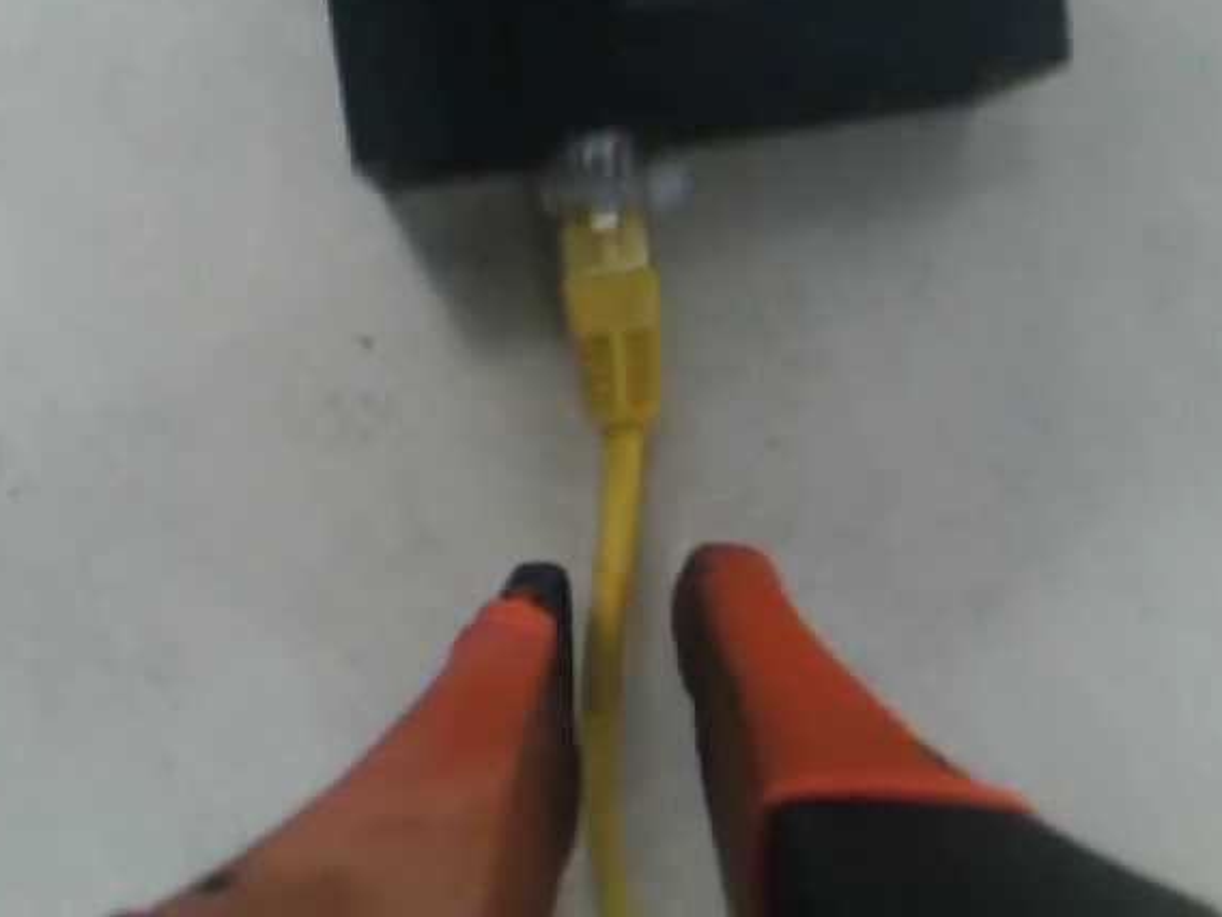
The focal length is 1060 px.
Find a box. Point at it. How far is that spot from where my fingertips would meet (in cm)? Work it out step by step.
Where the fingertips would meet: at (636, 652), depth ≈ 12.0 cm
Box: at (691, 13), depth ≈ 12.1 cm
Forward = object depth - fingertip depth = 12.1 - 12.0 = 0.1 cm
Right of the fingertips ≈ 0.6 cm
Down from the fingertips ≈ -7.2 cm
Total distance = √(forward² + right² + down²) = √(0.1² + 0.6² + (-7.2)²) = 7.2 cm
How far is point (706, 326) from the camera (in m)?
0.147
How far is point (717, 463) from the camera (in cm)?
14.8
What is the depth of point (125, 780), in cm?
14.1
